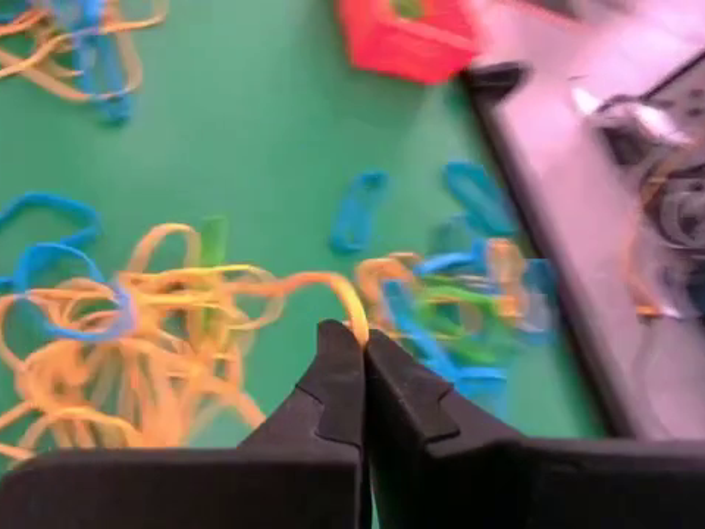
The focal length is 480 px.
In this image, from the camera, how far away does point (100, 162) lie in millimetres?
253

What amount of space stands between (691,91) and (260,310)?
140.12 inches

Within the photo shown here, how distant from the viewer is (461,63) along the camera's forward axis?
1.386 ft

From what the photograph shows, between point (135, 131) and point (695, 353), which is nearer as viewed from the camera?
point (135, 131)

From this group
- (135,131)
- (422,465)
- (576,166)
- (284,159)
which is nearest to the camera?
(422,465)

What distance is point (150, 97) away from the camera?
0.290 m

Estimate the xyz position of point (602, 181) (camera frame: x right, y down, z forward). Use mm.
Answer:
(1265, -422, 2525)

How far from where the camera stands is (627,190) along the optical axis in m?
2.616

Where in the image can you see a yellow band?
(276,282)

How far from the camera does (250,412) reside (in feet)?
0.765

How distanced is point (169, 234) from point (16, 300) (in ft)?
0.263

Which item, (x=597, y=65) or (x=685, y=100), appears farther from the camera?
(x=597, y=65)

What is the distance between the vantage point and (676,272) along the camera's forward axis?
2.433m

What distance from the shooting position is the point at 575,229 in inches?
85.09

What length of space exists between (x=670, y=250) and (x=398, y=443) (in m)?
2.909

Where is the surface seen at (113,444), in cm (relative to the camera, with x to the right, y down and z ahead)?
(-10.2, 7.7, 19.4)

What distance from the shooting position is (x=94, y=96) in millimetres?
265

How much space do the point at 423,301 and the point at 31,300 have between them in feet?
0.698
